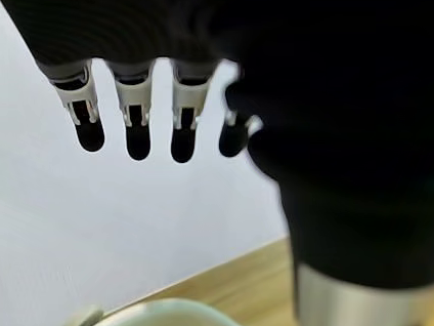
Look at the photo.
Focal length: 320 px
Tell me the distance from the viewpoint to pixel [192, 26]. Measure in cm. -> 6.9 centimeters
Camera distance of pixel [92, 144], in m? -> 0.164 meters
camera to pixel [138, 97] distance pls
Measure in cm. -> 15.0 centimeters
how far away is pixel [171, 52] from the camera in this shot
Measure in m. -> 0.084 meters
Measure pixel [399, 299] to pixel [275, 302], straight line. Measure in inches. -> 3.2 inches
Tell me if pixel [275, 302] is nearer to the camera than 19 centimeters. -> yep
